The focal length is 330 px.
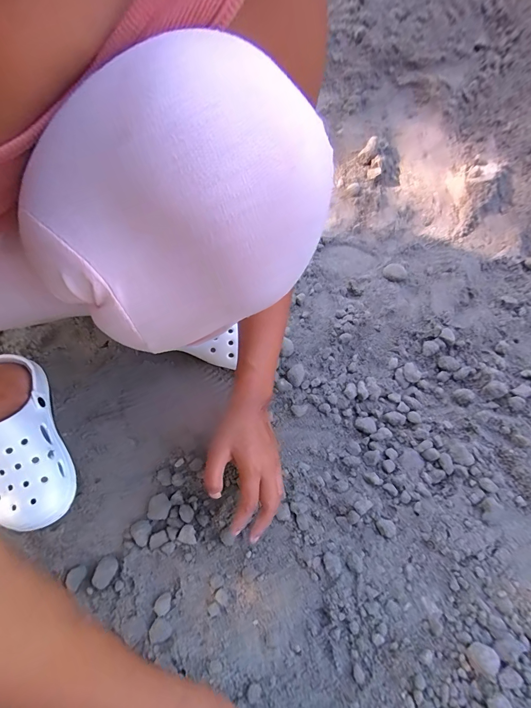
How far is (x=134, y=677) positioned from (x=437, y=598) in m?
0.33

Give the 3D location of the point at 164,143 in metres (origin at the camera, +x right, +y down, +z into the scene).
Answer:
(-0.035, -0.074, 0.114)

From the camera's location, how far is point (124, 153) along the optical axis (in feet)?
0.39

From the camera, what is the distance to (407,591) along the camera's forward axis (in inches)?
15.26

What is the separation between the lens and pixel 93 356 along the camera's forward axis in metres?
0.53

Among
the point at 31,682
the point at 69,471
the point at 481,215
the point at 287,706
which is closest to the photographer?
the point at 31,682

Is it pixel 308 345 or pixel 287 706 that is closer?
pixel 287 706

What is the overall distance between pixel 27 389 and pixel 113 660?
0.35m

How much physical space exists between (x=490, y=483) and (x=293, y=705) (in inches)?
13.66

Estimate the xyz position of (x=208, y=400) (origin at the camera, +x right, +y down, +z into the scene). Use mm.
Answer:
(-88, 71, 499)

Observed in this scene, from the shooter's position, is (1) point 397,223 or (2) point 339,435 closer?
(2) point 339,435

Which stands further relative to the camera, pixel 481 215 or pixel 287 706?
pixel 481 215

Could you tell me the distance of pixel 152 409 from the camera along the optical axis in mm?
479

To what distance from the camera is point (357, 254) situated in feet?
2.02

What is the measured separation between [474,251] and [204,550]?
0.66 m

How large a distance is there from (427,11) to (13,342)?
105.2 cm

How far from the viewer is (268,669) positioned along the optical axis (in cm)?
36.0

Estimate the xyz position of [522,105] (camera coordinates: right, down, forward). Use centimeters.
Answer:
(52.4, -50.8, 66.3)

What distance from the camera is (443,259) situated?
0.60m

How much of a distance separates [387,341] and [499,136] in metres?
0.52

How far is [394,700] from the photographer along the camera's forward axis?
1.130 feet

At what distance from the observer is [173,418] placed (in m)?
0.48

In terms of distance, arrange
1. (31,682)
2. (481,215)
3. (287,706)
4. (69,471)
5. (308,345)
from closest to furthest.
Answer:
(31,682), (287,706), (69,471), (308,345), (481,215)
